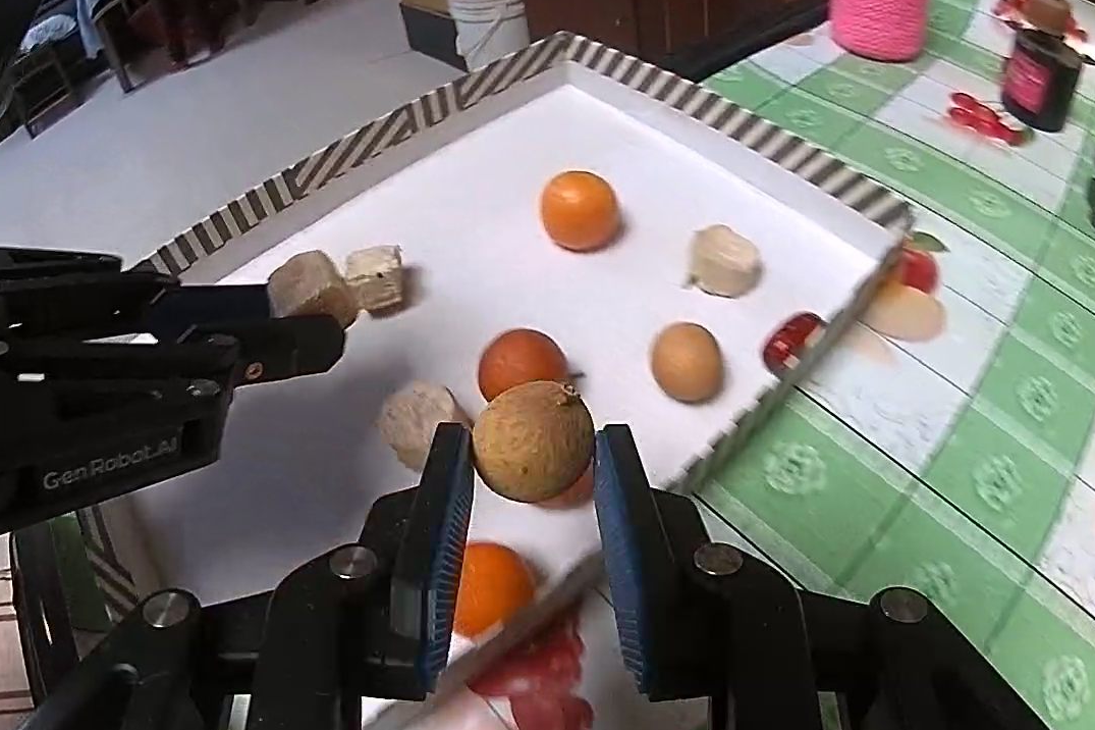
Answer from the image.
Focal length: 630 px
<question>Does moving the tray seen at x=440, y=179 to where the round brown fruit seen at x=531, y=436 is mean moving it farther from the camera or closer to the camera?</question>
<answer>Closer</answer>
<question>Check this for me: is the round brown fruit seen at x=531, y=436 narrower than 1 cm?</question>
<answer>Nope</answer>
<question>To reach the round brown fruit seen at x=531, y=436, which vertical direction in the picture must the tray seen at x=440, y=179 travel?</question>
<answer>Down</answer>
